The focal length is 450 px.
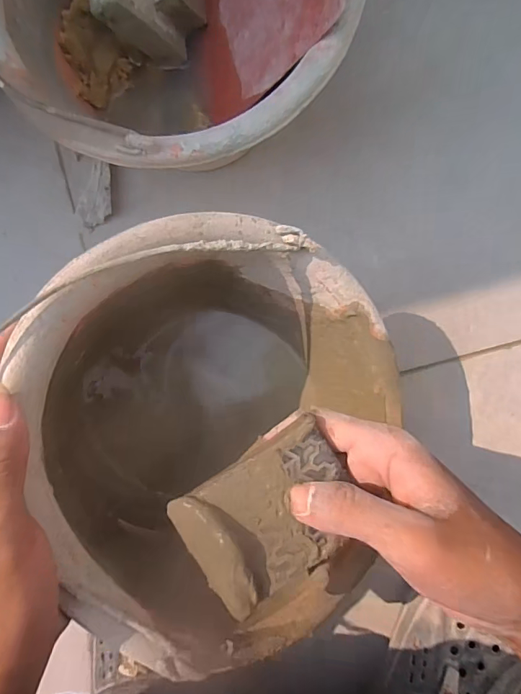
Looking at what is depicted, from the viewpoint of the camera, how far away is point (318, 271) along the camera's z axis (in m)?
0.29

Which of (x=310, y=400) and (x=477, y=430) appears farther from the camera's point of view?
(x=477, y=430)

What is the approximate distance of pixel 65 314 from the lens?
0.21 meters

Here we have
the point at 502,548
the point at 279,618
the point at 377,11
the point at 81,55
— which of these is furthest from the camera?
the point at 377,11

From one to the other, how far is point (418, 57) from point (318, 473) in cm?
39.8

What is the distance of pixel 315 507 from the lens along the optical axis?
0.22m

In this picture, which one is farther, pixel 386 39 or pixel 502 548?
pixel 386 39

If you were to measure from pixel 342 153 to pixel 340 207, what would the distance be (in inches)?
2.08

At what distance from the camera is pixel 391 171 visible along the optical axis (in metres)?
0.43

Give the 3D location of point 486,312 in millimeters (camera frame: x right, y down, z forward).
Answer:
(208, -33, 436)

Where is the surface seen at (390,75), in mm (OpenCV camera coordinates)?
(122, -256, 423)

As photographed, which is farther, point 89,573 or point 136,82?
point 136,82

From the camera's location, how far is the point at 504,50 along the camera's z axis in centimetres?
40.4

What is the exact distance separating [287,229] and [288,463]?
5.33 inches

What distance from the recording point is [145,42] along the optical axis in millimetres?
348

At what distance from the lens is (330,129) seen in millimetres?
435

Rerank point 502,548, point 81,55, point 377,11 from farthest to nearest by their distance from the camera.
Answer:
point 377,11
point 81,55
point 502,548

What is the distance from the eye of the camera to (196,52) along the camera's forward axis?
0.38 meters

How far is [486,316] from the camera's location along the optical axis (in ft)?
1.43

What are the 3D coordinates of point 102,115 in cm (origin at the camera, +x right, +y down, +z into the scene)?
(-14.1, -20.7, 38.1)

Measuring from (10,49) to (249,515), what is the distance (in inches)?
13.11

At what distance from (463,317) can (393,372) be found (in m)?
0.16

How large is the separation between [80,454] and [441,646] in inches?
12.98
